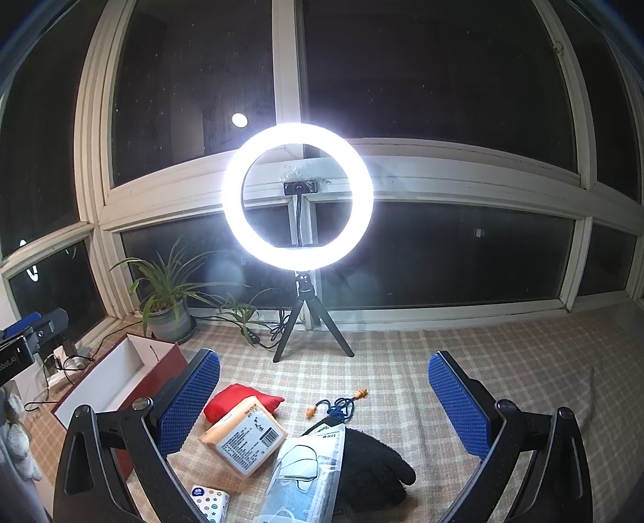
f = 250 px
Which is the more faraway one, the surface at (494, 356) or the surface at (179, 435)?
Answer:
The surface at (494, 356).
How far into the scene is the surface at (191, 167), counting from the camera (millimetres)?
Answer:
492mm.
Less than 200mm between the lens and the surface at (517, 231)?
Answer:
No.
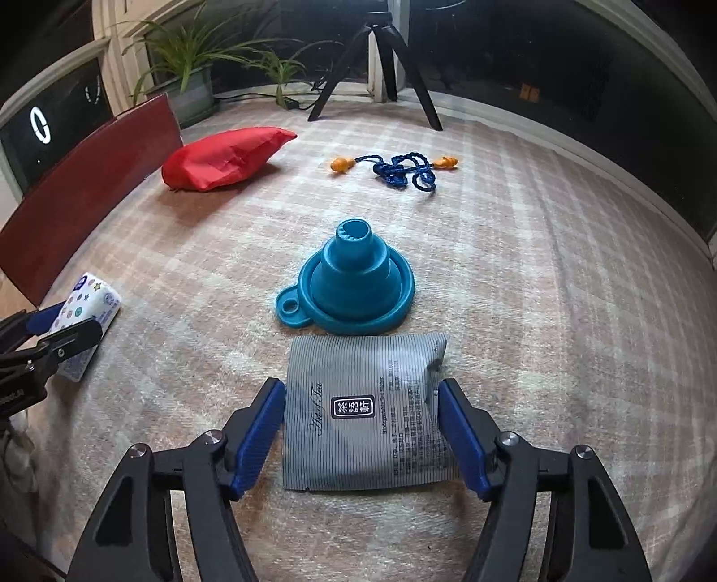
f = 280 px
Which is the more faraway one, the surface at (314, 95) or the surface at (200, 420)?
Answer:
The surface at (314, 95).
How far into the scene is the surface at (286, 425), counting from the camera (millimetres)?
Answer:
110mm.
Less than 300mm between the lens and the surface at (488, 317)?
Answer:
Yes.
